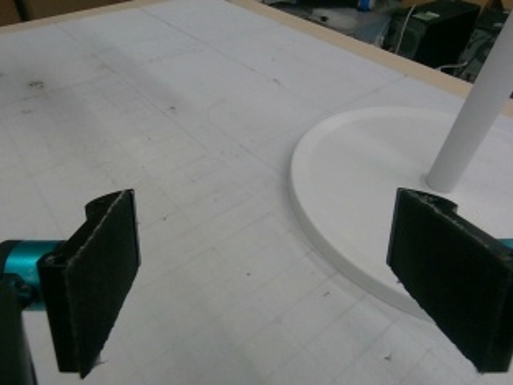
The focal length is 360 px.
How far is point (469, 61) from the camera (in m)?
1.587
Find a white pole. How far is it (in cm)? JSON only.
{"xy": [466, 135], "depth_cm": 21.2}
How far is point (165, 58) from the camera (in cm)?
42.4
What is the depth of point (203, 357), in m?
0.170
